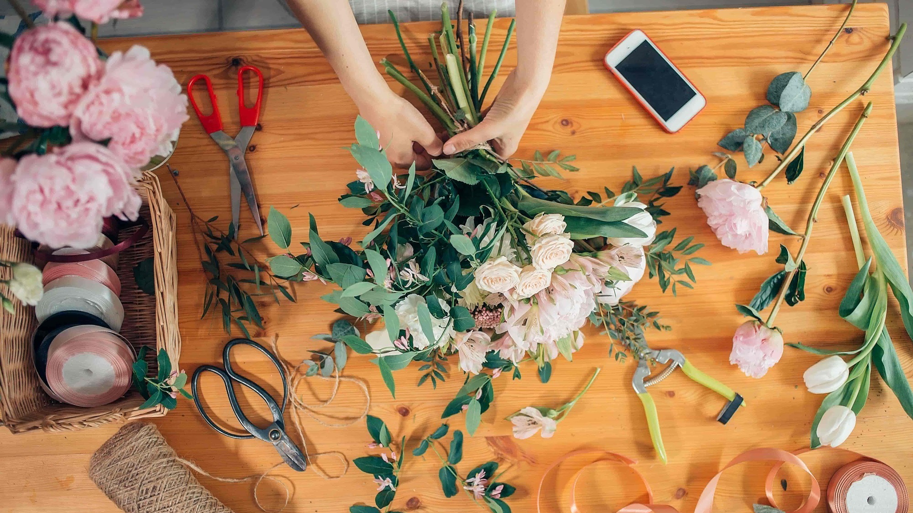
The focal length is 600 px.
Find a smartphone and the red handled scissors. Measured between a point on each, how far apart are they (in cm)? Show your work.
Smartphone: pixel (654, 81), depth ≈ 79.8 cm
Red handled scissors: pixel (236, 142), depth ≈ 78.5 cm
Difference across the image ≈ 55.5 cm
Depth difference = 79.8 - 78.5 = 1.3 cm
Total distance = sqrt(difference across the image^2 + depth difference^2) = sqrt(55.5^2 + 1.3^2) = 55.5 cm
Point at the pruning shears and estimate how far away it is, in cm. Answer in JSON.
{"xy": [664, 373], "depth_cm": 79.4}
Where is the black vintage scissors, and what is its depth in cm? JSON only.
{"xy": [275, 408], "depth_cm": 77.8}
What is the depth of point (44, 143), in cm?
40.0
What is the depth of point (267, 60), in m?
0.794
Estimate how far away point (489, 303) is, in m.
0.604
